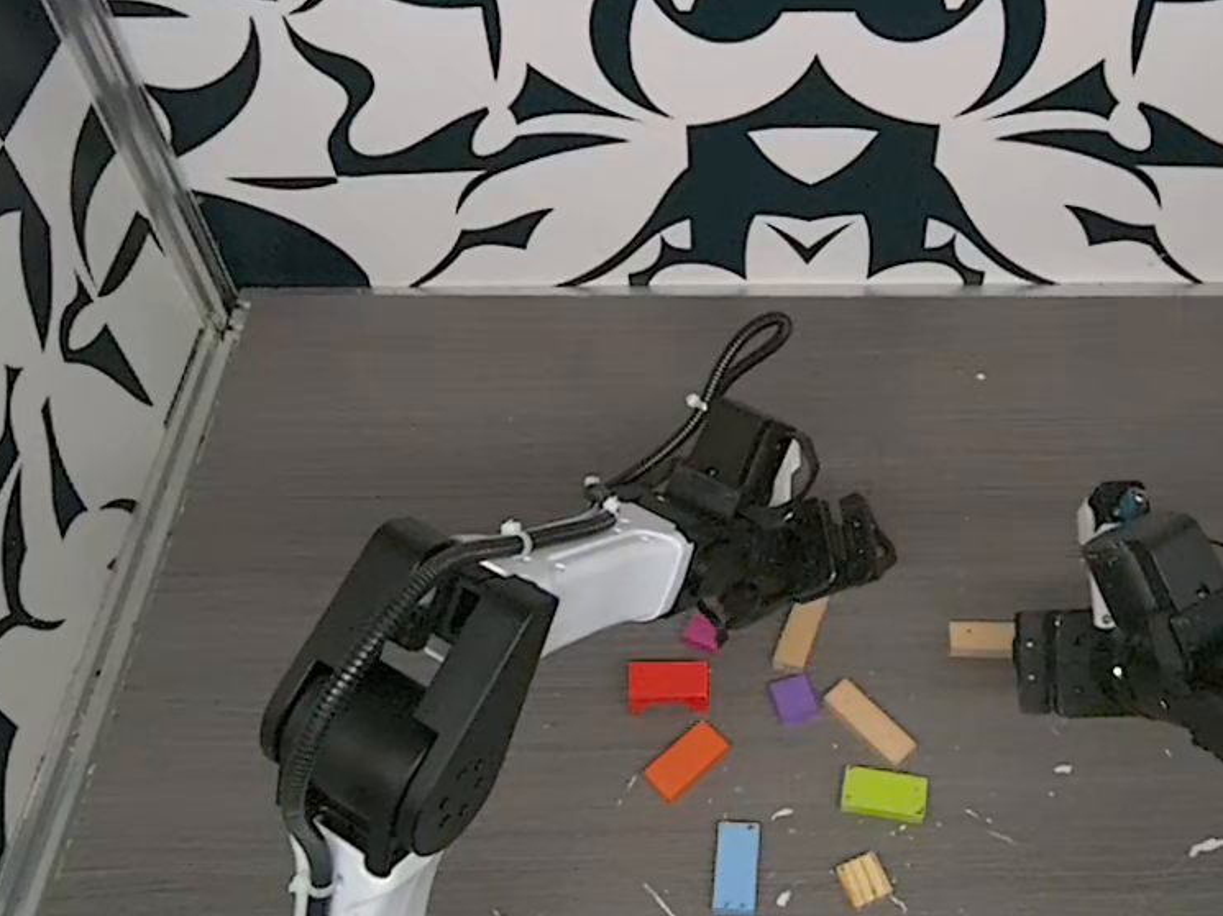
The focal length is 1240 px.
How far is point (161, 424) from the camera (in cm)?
120.4
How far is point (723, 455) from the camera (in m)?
0.812
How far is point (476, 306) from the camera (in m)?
1.239
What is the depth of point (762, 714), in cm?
94.8
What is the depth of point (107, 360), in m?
1.098
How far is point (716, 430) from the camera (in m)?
0.816
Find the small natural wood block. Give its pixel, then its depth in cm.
(865, 879), 86.0 cm
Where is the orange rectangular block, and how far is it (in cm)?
(700, 747), 92.2 cm
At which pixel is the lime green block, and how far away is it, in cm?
(872, 792), 90.0 cm
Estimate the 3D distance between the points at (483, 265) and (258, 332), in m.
0.229
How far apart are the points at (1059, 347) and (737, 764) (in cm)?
56.8
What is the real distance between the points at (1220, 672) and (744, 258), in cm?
74.0
